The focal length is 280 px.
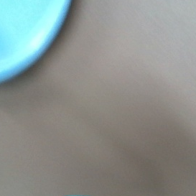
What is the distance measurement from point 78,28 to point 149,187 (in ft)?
0.497

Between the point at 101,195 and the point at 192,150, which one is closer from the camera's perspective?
the point at 192,150

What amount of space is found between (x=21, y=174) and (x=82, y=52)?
0.135 meters

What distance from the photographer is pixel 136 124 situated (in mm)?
239

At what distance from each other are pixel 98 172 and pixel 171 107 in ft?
0.292

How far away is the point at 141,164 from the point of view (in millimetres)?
244

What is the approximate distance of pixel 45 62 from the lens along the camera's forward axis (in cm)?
24.8

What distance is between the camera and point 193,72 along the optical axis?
22.3 centimetres

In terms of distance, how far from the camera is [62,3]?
0.211 m

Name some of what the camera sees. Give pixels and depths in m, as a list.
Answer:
- blue plate (31,13): 0.238 m

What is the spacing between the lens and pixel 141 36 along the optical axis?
228mm

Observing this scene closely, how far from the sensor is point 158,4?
22.1cm

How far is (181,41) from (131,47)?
0.127 ft

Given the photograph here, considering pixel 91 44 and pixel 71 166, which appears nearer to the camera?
pixel 91 44

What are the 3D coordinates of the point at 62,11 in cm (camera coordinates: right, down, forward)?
(-2.6, -6.5, 21.1)

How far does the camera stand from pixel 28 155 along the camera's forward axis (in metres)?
0.267

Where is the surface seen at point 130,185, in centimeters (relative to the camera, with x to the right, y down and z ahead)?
(2.9, 8.0, 24.9)
